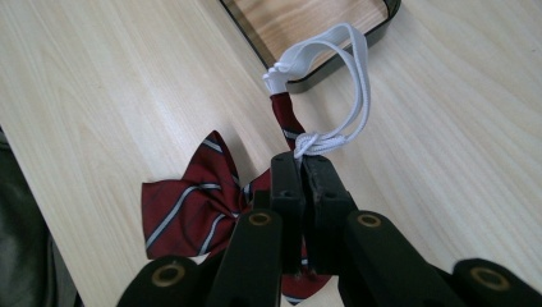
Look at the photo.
- the spot at pixel (x=87, y=225) depth from viewpoint: 23.3 cm
- the spot at pixel (x=442, y=133) depth from viewpoint: 19.5 cm
- the spot at pixel (x=381, y=125) depth from viewpoint: 20.2 cm
- the spot at pixel (x=515, y=82) depth from viewpoint: 19.0 cm
- the spot at pixel (x=524, y=91) depth from viewpoint: 18.9 cm
- the spot at pixel (x=111, y=177) depth from viewpoint: 23.2 cm
- the spot at pixel (x=87, y=225)–the spot at pixel (x=515, y=82) distance: 34.4 cm
- measured depth of the spot at pixel (x=194, y=63): 22.7 cm
